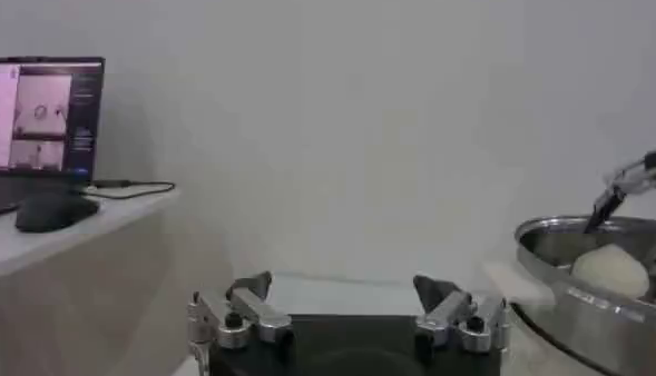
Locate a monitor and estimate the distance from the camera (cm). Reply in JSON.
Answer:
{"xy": [37, 117], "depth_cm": 74.1}

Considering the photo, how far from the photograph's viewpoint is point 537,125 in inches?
25.86

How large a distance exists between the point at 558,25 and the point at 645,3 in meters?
0.118

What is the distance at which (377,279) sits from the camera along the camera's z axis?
2.591 ft

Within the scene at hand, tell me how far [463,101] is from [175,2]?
61.5cm

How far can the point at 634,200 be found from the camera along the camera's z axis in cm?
64.8

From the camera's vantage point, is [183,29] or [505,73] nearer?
[505,73]

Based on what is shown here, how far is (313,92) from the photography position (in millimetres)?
734

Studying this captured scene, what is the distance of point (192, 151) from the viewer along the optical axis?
32.51 inches

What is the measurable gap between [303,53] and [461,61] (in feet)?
0.975

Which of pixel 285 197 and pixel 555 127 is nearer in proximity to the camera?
pixel 555 127

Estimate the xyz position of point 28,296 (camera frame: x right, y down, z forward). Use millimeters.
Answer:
(-870, 315, 1052)

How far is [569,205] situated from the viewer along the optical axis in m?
0.675

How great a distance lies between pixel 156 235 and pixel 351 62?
621mm

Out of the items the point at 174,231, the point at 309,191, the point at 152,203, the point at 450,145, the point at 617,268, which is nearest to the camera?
the point at 617,268

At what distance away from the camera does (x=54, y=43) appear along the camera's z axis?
0.845 m

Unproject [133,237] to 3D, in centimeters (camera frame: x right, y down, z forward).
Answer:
(-49.2, 12.5, 92.0)

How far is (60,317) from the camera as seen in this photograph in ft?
3.425
